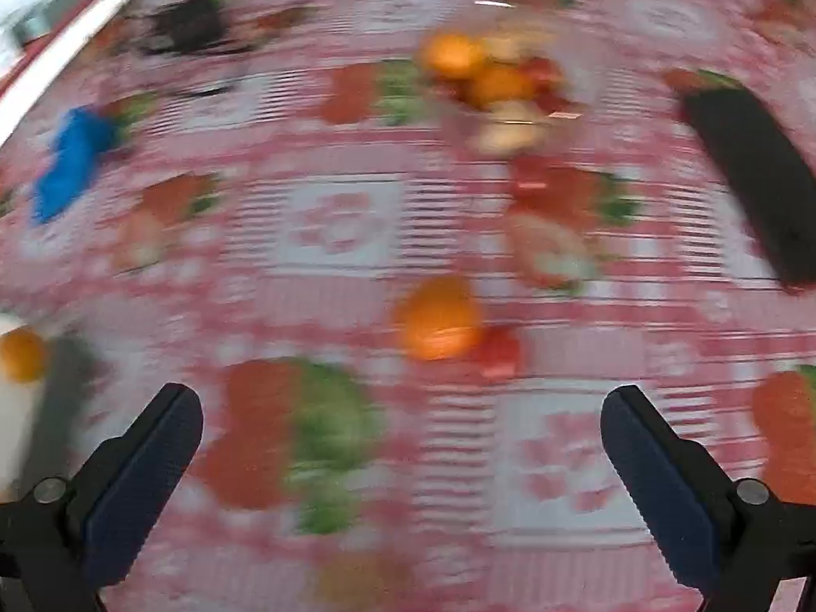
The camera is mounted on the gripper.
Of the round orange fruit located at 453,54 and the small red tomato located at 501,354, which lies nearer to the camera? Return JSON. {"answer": "small red tomato"}
